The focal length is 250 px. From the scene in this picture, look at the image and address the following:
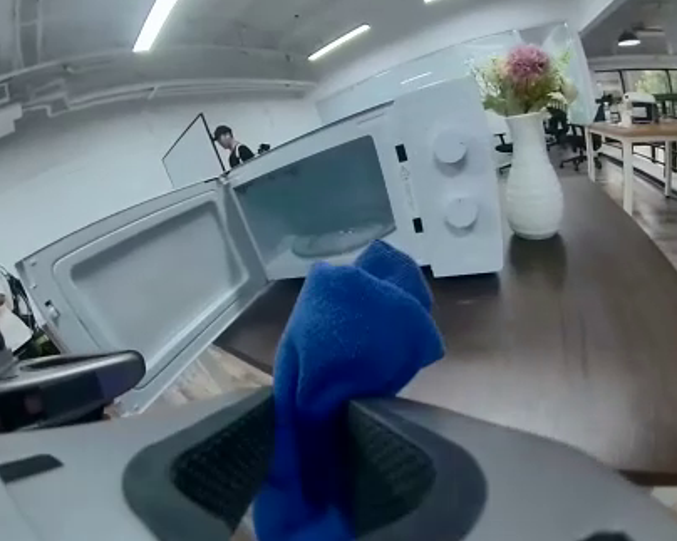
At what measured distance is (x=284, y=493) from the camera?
3.49 inches

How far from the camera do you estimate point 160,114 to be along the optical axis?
2714 mm

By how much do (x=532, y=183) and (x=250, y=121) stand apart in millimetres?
4815

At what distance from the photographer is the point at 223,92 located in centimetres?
350.0

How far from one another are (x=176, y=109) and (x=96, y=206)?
188.1 centimetres

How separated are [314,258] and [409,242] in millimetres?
185

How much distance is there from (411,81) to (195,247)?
5.387 metres

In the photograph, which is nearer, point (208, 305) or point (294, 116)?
point (208, 305)

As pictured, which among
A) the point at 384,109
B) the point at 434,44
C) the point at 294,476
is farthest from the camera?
the point at 434,44

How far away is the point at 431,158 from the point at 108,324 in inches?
17.73

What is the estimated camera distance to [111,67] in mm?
1852

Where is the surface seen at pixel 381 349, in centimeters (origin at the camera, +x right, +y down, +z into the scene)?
(1.7, 3.1, 9.8)

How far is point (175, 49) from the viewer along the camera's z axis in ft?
7.740

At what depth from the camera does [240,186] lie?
0.461 metres

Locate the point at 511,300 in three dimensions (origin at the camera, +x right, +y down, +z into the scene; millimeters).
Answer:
(214, 37, 285)

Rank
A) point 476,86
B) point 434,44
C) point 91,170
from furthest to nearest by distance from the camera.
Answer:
point 434,44, point 91,170, point 476,86

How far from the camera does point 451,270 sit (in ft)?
1.129

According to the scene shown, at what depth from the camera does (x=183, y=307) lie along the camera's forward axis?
1.155ft

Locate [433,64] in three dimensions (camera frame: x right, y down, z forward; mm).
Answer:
(1824, -3709, 3759)

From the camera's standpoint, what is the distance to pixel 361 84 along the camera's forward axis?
14.915 ft

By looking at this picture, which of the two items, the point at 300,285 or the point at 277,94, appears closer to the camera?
the point at 300,285

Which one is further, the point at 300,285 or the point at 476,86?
the point at 300,285

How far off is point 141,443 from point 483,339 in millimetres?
292
